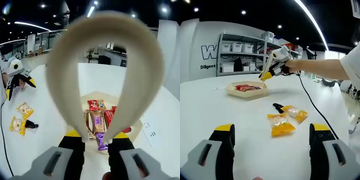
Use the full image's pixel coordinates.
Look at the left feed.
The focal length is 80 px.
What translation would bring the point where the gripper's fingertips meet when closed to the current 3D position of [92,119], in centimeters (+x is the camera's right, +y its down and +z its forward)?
(-1.4, 1.5, 7.1)

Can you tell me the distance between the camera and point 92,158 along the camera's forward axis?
0.398 ft

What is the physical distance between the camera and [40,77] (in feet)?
1.32

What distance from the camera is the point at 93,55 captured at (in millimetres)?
3724

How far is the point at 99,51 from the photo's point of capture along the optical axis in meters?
3.72

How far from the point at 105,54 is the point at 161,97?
9.350 ft

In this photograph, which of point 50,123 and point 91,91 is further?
point 91,91

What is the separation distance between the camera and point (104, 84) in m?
0.40

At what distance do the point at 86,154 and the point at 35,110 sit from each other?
20.2cm

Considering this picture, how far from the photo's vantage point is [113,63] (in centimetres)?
234.0

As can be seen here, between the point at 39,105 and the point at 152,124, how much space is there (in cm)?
40.8

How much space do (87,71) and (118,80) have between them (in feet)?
0.69

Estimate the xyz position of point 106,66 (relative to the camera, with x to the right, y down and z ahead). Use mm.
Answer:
(151, -216, 693)

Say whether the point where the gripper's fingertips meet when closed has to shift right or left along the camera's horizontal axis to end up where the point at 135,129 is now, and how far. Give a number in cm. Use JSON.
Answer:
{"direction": "right", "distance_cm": 9.8}

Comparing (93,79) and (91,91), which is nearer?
(91,91)

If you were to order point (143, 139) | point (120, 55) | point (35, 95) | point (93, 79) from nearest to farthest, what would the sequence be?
point (143, 139) < point (35, 95) < point (93, 79) < point (120, 55)

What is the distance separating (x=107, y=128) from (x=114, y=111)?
0.06 meters

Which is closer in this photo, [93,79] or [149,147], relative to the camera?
[149,147]

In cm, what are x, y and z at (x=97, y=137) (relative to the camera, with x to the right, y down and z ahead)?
(1.6, 10.3, 15.1)

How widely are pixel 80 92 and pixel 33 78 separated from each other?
0.34 metres

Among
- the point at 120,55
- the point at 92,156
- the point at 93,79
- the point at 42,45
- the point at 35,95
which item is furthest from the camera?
the point at 42,45

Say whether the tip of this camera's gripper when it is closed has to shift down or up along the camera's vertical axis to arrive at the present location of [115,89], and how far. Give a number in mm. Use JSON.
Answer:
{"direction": "up", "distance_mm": 62}

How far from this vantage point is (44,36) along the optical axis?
389.2 cm

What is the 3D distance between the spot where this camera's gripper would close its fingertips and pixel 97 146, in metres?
0.07

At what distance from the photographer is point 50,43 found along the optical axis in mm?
4243

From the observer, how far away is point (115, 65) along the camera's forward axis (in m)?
2.23

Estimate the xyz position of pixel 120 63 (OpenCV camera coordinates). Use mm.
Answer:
(830, -748, 1980)
